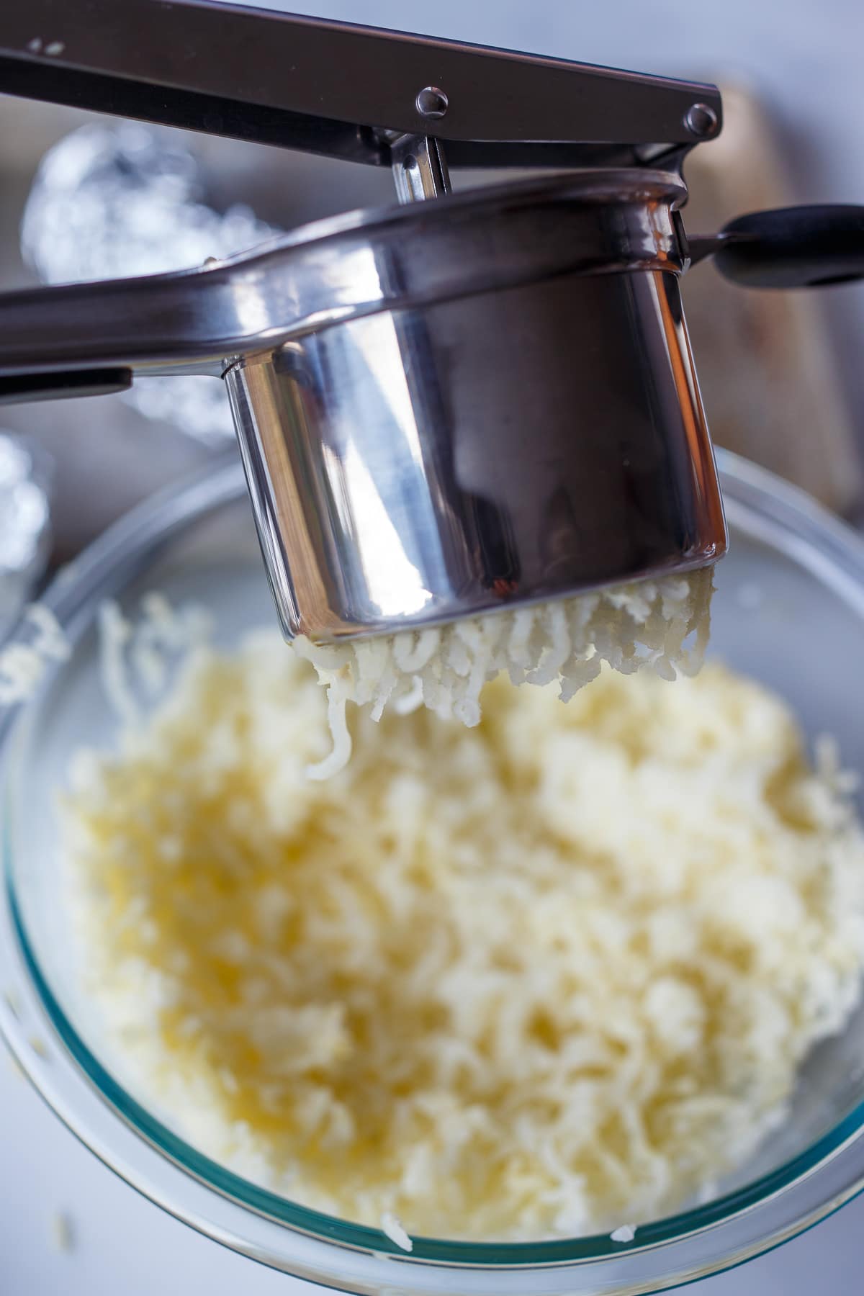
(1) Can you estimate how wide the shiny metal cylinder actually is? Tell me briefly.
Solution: The shiny metal cylinder measures 3.1 in across.
